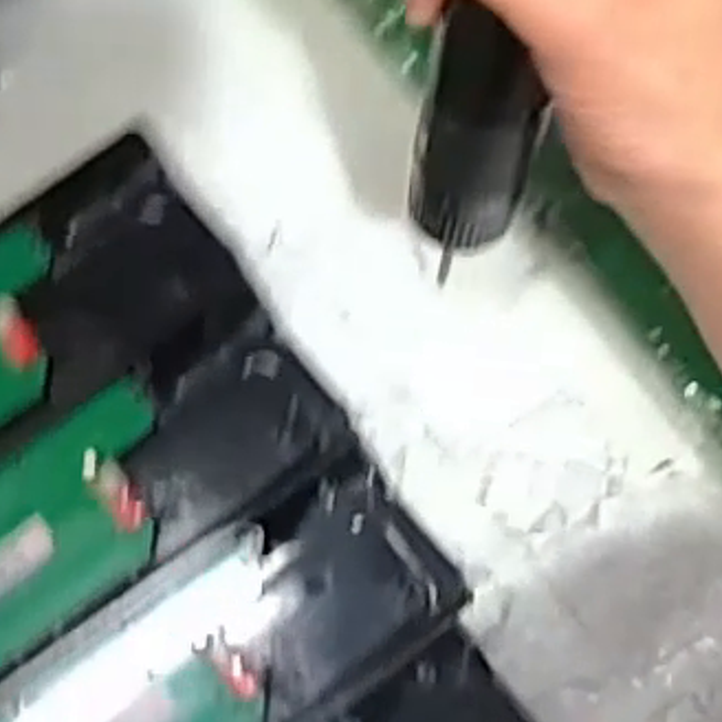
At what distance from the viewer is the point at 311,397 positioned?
42.9 cm

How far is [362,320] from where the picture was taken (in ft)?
1.48

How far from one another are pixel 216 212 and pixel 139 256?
35 millimetres

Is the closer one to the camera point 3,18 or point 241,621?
point 241,621

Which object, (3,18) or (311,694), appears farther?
(3,18)

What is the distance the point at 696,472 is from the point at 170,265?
0.20 m

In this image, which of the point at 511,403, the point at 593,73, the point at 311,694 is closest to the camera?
the point at 593,73

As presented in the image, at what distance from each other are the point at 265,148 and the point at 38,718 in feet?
0.72

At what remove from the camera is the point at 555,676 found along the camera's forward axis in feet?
1.35

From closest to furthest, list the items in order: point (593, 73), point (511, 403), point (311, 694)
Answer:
point (593, 73) < point (311, 694) < point (511, 403)

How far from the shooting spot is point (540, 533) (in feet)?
1.40

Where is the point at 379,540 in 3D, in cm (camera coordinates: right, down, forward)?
(0.6, 6.1, 41.8)

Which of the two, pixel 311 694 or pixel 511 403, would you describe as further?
pixel 511 403

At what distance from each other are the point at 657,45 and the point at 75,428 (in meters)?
0.24

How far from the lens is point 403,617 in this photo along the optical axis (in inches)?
16.27

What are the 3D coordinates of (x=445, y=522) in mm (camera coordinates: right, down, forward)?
(30, 57, 427)

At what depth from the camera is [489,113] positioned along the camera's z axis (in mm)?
338

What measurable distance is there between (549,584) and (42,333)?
0.20 m

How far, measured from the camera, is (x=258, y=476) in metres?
0.42

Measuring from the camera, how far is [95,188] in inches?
17.64

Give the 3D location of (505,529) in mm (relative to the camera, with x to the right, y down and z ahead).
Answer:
(50, 59, 427)

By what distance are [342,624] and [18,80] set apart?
23.5cm

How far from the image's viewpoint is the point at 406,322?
0.45 metres
